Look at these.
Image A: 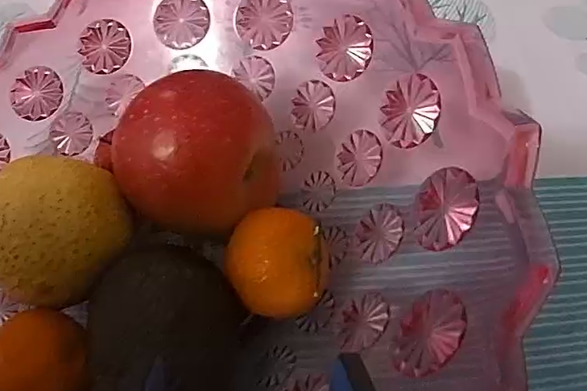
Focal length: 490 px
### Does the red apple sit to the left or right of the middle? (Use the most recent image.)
Left.

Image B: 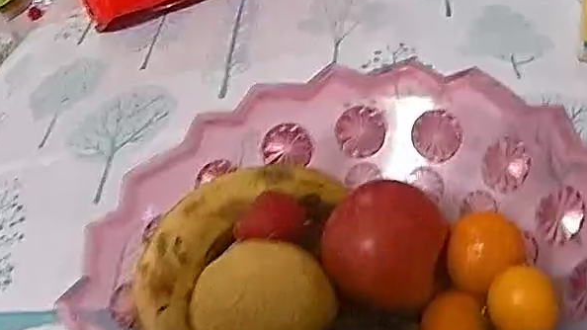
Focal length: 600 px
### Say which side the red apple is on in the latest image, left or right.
Right.

